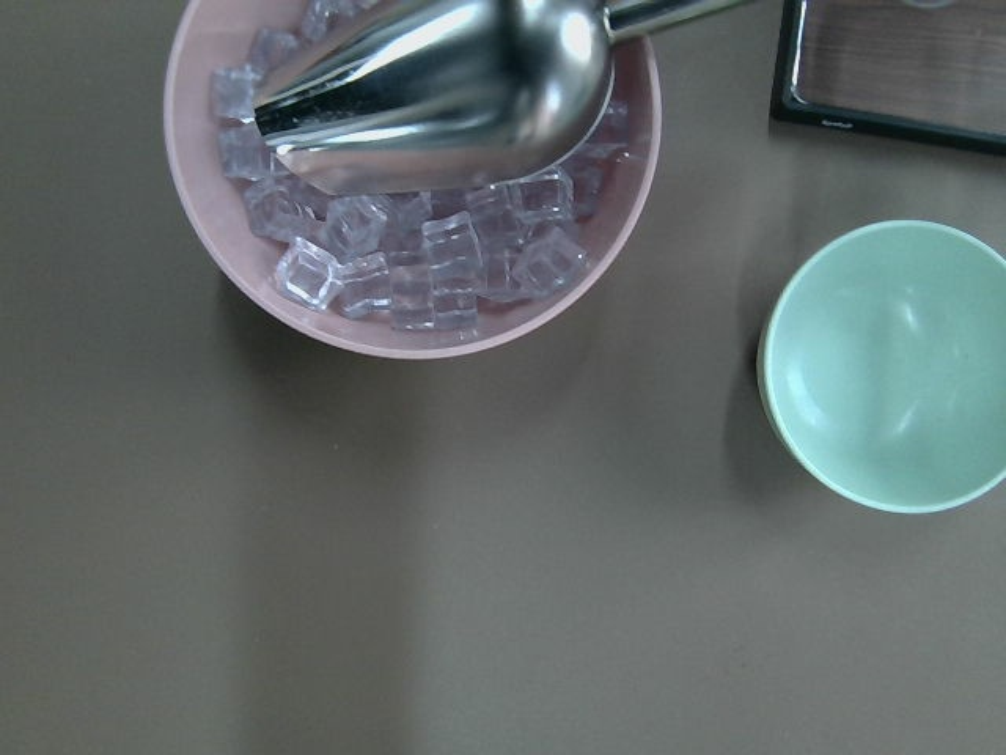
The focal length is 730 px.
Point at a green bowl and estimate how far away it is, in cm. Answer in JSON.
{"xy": [882, 354], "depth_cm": 38.5}
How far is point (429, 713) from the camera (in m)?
0.380
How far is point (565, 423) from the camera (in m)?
0.387
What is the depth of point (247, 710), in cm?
37.7
